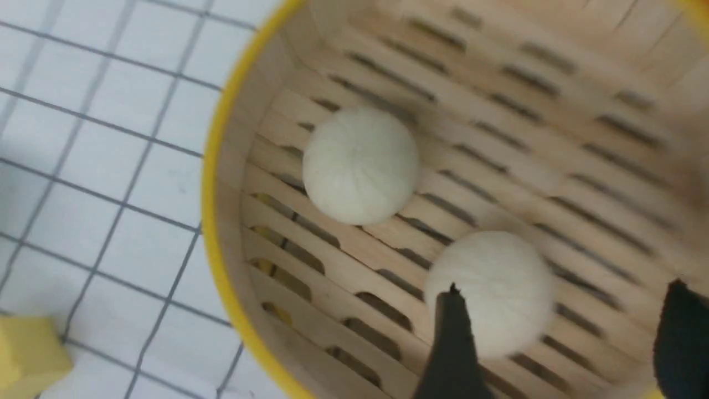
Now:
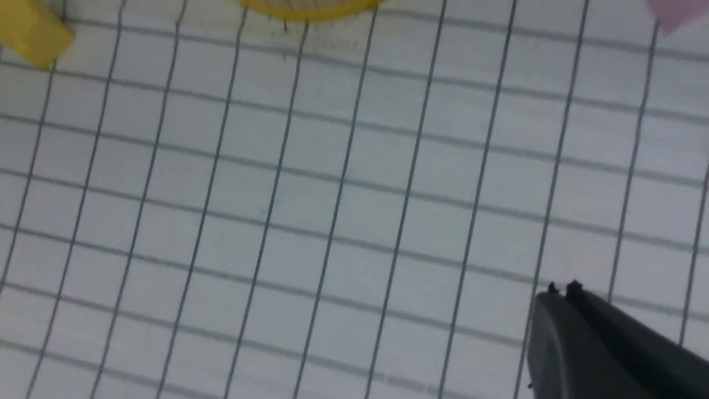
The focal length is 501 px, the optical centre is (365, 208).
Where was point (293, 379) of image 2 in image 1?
out of view
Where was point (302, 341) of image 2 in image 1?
out of view
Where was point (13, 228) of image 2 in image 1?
out of view
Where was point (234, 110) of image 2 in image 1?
out of view
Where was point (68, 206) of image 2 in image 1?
out of view
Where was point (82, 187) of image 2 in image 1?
out of view
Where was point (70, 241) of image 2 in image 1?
out of view
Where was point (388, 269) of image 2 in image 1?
out of view
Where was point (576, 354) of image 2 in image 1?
on the gripper
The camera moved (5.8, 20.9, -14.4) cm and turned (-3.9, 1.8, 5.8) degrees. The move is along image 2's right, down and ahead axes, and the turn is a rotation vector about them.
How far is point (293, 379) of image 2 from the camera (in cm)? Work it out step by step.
Same point in image 1: out of view, so can't triangulate
Estimated depth ~ 36.0 cm
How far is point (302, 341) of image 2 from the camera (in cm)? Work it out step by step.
Same point in image 1: out of view, so can't triangulate
Estimated depth ~ 36.2 cm
